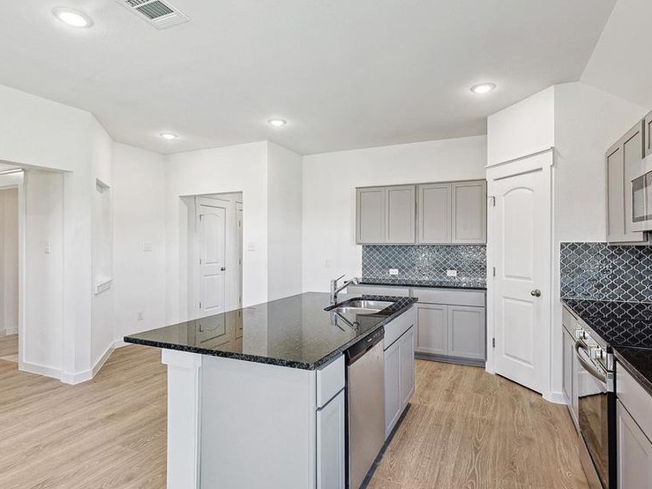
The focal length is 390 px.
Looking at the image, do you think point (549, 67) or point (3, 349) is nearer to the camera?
point (549, 67)

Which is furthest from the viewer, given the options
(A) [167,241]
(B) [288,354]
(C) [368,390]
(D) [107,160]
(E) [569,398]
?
(A) [167,241]

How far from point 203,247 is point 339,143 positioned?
260cm

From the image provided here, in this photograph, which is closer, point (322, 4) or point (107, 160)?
point (322, 4)

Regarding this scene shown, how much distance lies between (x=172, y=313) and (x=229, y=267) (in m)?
1.18

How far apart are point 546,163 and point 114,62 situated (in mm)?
3510

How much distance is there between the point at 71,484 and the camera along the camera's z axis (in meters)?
2.23

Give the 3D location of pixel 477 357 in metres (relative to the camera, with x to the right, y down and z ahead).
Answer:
(1.65, 1.22, 4.16)

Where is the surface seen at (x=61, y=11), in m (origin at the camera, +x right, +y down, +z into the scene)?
(-1.53, -1.34, 2.29)

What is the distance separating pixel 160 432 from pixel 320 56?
293 centimetres

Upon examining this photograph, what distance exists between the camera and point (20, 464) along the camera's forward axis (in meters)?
2.43

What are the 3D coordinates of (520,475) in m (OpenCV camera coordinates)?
(1.13, 1.34, 2.21)

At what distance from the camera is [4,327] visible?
18.6ft

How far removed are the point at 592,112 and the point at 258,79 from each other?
2.73m

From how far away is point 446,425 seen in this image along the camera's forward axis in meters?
2.84

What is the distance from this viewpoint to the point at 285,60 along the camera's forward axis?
2.85 meters

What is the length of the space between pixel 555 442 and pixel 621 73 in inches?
103

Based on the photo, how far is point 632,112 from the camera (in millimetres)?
2983

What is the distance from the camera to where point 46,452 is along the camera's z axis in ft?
8.43

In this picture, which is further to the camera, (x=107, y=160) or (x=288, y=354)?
(x=107, y=160)

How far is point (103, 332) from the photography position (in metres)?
4.58

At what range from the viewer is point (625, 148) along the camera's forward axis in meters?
2.54

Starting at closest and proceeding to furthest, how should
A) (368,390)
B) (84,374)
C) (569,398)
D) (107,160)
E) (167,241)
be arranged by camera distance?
(368,390), (569,398), (84,374), (107,160), (167,241)
